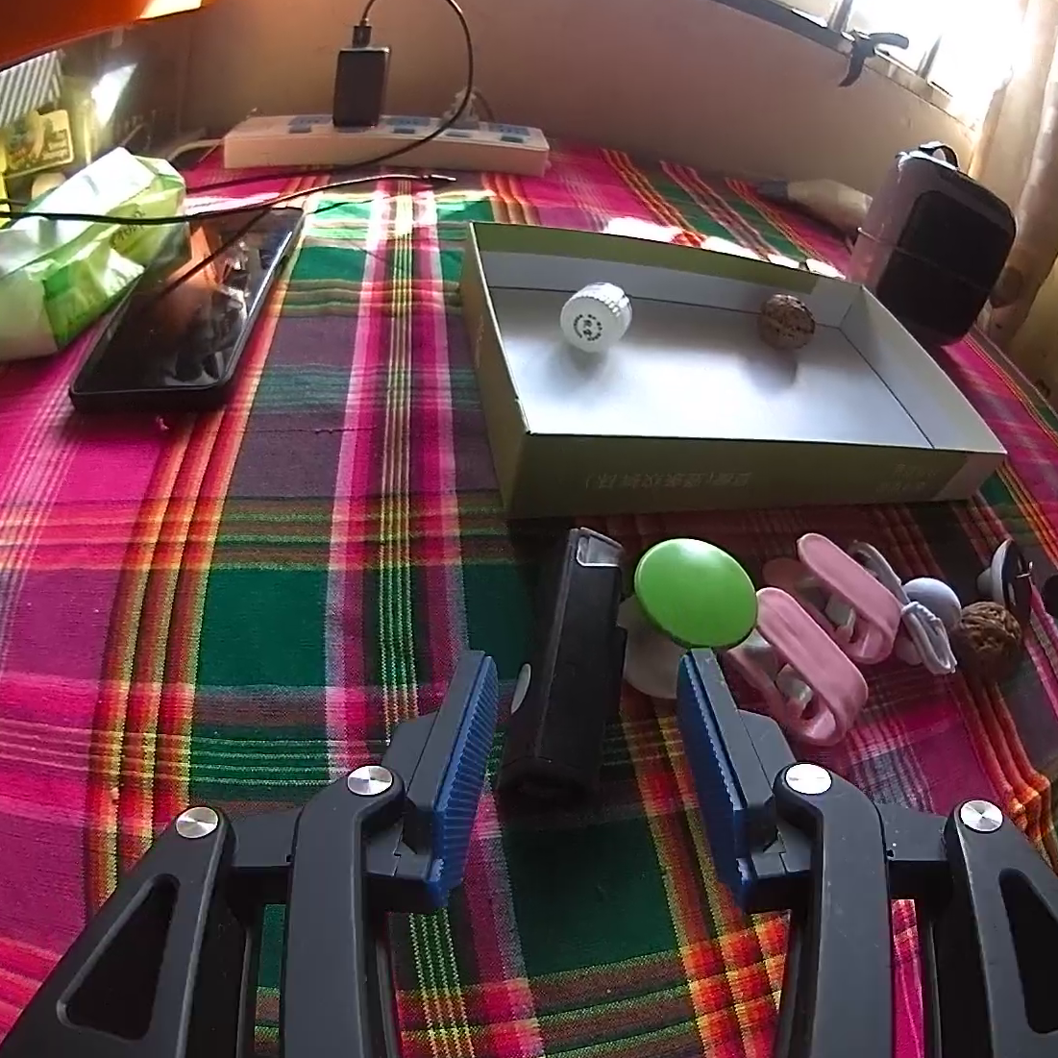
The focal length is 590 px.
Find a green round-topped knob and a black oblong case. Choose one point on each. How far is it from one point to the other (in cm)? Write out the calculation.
Green round-topped knob: pixel (695, 594), depth ≈ 14.5 cm
Black oblong case: pixel (573, 661), depth ≈ 13.0 cm
Difference across the image ≈ 3.3 cm
Depth difference = 14.5 − 13.0 = 1.5 cm
Total distance = √(difference across the image² + depth difference²) = √(3.3² + 1.5²) = 3.6 cm
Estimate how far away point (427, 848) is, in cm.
6.9
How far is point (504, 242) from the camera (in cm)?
25.1
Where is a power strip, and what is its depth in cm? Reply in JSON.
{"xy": [385, 142], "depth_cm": 35.4}
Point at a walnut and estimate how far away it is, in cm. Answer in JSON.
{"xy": [991, 639], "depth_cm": 17.5}
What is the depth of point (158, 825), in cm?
9.8
